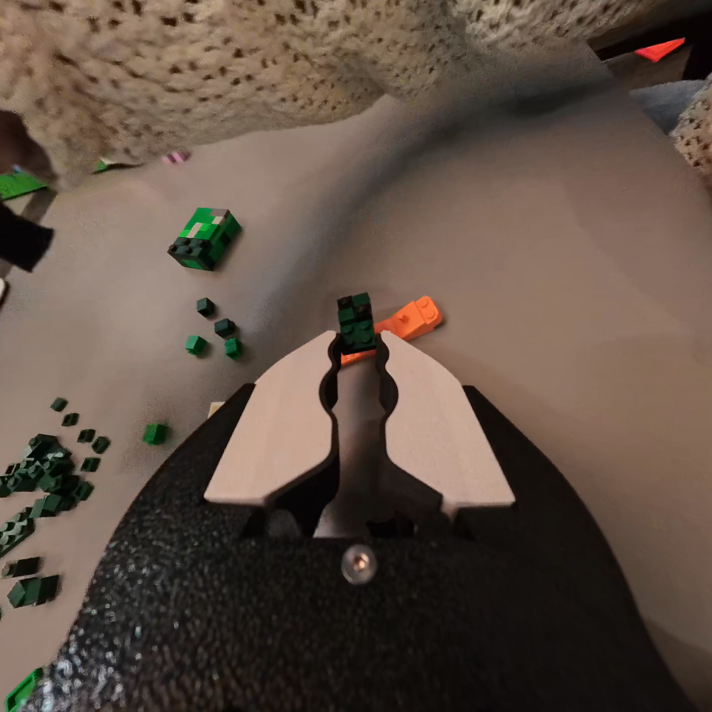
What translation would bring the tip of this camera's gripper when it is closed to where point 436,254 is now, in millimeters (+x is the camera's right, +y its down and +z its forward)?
(50, -55, 43)

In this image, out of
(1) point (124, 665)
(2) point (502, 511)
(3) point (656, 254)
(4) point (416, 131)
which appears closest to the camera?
(1) point (124, 665)

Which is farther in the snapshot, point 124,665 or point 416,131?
point 416,131

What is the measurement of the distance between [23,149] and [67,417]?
0.162 meters

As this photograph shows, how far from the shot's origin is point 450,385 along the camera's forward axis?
96 mm

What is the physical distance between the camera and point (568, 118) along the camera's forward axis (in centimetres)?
20.8

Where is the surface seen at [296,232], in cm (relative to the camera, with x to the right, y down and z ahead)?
(-4.5, -9.4, 22.7)

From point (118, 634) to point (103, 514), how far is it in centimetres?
16.9

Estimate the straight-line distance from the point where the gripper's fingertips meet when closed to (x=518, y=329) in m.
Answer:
0.085

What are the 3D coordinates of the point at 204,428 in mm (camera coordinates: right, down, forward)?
(-40, 19, 79)

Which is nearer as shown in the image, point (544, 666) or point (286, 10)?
point (544, 666)

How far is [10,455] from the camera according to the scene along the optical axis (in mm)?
202

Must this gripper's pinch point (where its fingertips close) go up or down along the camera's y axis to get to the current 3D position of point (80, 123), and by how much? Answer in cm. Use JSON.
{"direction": "up", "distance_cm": 7.5}

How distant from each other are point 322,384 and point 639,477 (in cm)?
12.9

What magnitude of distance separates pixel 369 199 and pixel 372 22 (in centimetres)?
11.2

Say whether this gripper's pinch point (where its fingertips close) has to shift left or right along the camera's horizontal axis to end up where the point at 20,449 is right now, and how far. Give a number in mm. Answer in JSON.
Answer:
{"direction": "left", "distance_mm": 228}

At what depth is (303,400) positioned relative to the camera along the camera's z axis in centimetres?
8.8

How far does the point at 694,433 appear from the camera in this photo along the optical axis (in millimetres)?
118

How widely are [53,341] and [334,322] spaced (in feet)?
0.792

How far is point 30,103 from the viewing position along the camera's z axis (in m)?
0.096

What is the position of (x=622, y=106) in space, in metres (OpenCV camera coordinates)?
(0.178, -0.167, 0.200)

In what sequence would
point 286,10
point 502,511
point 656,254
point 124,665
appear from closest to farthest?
1. point 124,665
2. point 502,511
3. point 286,10
4. point 656,254

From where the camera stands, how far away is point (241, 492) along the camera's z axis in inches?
2.52

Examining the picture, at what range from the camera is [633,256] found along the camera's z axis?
0.509 feet

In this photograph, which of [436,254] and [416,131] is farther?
[416,131]

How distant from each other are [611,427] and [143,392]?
0.847 feet

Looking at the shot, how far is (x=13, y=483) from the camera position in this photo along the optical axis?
0.177 m
